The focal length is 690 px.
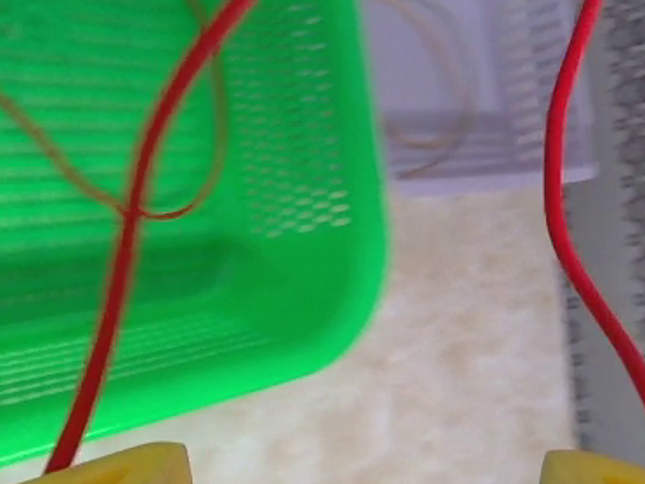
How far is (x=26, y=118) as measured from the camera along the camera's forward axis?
336 mm

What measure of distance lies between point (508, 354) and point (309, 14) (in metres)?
0.347

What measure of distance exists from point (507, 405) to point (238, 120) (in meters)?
0.336

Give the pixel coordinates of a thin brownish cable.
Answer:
(451, 70)

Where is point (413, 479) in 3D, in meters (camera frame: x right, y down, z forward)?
(0.065, 0.170, 0.486)

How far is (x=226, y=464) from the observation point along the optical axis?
1.284ft

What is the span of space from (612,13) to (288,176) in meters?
0.483

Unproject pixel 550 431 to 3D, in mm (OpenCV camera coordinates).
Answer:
(205, 170, 604)

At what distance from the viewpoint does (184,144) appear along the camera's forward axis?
1.277ft

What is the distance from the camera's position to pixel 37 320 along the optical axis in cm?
33.1

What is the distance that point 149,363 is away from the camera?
288 millimetres

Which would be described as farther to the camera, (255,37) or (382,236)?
(255,37)

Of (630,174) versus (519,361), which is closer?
(519,361)

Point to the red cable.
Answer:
(559, 174)

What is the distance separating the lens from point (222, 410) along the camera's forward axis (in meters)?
0.395

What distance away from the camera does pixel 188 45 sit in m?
0.398

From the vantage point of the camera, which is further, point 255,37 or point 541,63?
point 541,63

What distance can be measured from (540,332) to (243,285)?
13.17 inches

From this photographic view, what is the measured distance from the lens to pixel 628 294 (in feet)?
2.192
